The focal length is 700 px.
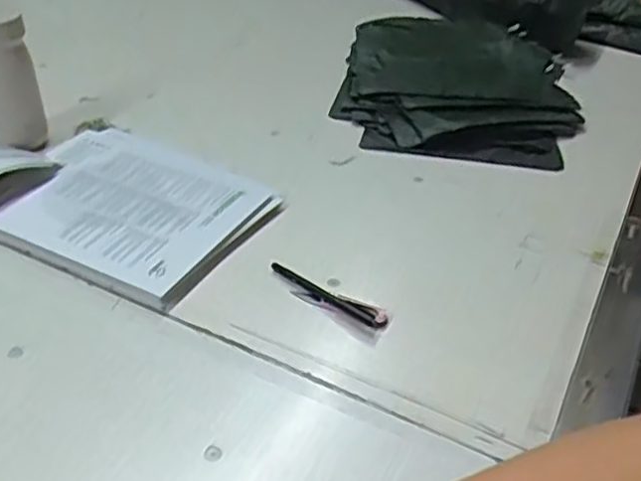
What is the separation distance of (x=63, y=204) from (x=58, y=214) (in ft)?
0.061

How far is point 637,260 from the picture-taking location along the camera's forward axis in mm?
802

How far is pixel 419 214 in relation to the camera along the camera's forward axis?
84.7cm

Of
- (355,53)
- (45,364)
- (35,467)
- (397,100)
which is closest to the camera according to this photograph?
(35,467)

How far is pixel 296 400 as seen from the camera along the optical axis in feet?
2.038

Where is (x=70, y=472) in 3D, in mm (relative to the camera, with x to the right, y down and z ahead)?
(-197, 183, 550)

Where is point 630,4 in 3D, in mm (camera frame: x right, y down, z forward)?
(603, -459, 1376)

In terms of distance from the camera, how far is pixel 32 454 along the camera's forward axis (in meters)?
0.561

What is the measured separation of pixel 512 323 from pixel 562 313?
0.052 m

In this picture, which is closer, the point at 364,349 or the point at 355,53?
the point at 364,349

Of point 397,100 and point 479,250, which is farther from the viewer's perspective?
point 397,100

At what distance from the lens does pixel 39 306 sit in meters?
0.695

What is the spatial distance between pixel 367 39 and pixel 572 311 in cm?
61.9

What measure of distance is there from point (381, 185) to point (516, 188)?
6.84 inches

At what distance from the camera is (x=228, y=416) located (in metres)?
0.603

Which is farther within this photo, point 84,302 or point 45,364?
point 84,302

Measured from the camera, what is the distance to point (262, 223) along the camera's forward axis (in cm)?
80.7

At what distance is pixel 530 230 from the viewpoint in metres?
0.818

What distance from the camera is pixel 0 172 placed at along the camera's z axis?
2.619 ft

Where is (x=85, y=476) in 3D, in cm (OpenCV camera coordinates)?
(-18.4, 18.5, 54.8)

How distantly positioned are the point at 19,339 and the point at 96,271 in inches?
4.05

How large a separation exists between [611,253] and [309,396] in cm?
40.5

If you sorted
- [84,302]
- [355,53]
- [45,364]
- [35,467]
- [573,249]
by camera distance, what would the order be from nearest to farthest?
[35,467], [45,364], [84,302], [573,249], [355,53]
